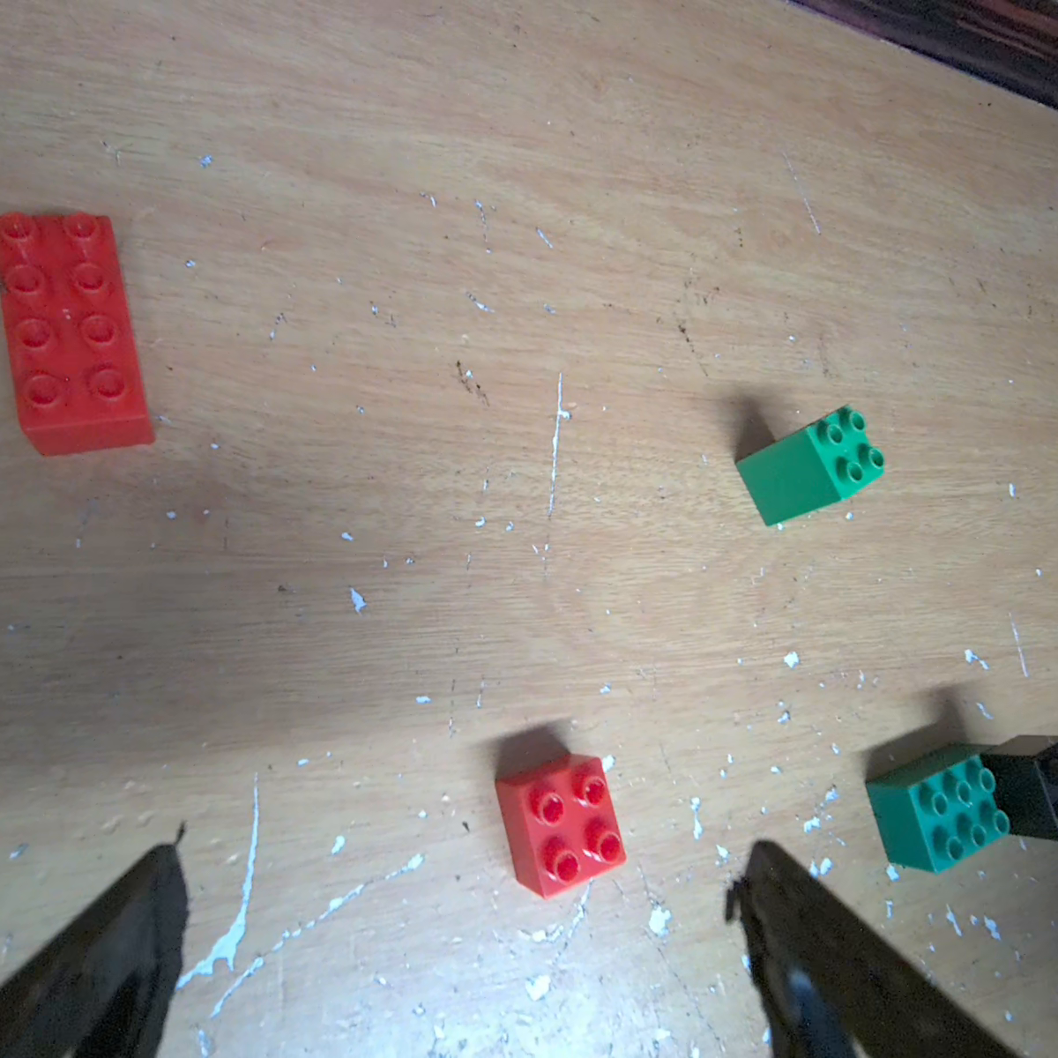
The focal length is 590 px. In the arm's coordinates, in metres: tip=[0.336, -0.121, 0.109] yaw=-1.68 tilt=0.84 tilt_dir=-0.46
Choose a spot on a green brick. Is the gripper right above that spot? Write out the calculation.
Green brick: pixel (821, 465)
Spot straight below the gripper: (334, 804)
Gap right in the picture ≈ 0.184 m
Gap up in the picture ≈ 0.118 m
Picture right, in the arm's axes = (cos(yaw), sin(yaw)) = (cos(-1.68), sin(-1.68)) = (-0.109, -0.994)
Picture up, in the arm's axes = (-sin(yaw), cos(yaw)) = (0.994, -0.109)
Move = gap right × picture right + gap up × picture up = 0.184 × (-0.109, -0.994) + 0.118 × (0.994, -0.109) = (0.097, -0.196) m
New position = tip + move = (0.336, -0.121) + (0.097, -0.196) = (0.433, -0.317) m
Distance to move = √(0.097² + (-0.196)²) = 0.219 m
Lined up (within 0.02 m)? 0.219 ≥ 0.02, so no
